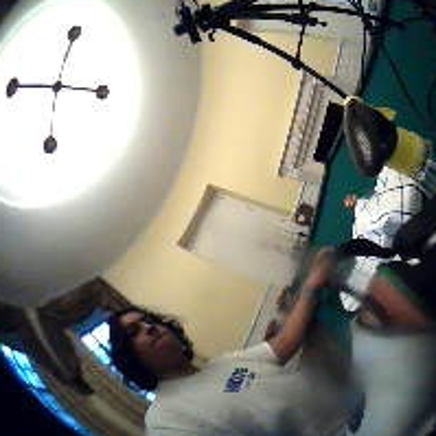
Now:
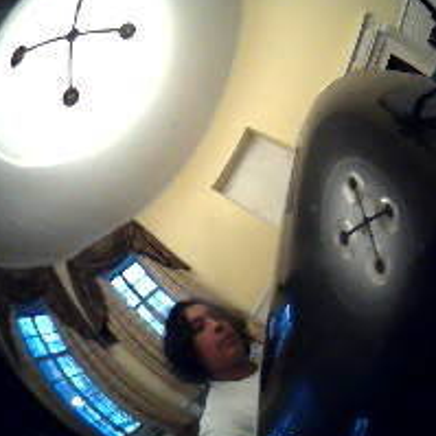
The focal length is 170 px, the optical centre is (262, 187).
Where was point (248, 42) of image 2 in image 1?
[208, 106]
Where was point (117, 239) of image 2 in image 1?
[83, 296]
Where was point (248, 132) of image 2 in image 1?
[210, 188]
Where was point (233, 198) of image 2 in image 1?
[199, 253]
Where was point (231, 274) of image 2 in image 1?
[202, 328]
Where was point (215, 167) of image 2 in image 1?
[181, 222]
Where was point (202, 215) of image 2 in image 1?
[169, 270]
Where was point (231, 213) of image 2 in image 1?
[197, 267]
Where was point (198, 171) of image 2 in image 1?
[163, 227]
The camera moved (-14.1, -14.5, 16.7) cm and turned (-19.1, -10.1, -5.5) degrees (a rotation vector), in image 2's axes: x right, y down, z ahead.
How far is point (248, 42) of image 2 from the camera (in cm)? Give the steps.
In image 1: (208, 106)
Lens distortion: too large to triangulate
Depth ≈ 256.6 cm
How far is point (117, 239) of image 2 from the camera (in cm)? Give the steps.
In image 1: (83, 296)
Lens distortion: too large to triangulate
Depth ≈ 206.0 cm
